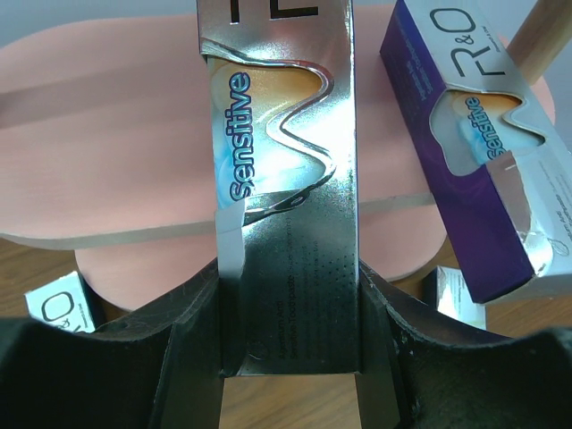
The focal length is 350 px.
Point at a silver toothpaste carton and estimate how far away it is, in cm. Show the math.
Pixel: (279, 58)
Edges: (217, 187), (356, 184)
Size in pixels = √((356 - 217)² + (187 - 184)²) = 139 px
Physical size ≈ 4.4 cm
Distance from the camera = focal length · physical size / size in pixels = 350 · 4.4 / 139 = 11.1 cm
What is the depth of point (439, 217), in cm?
38.3
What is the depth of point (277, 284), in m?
0.110
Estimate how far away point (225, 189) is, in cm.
11.2
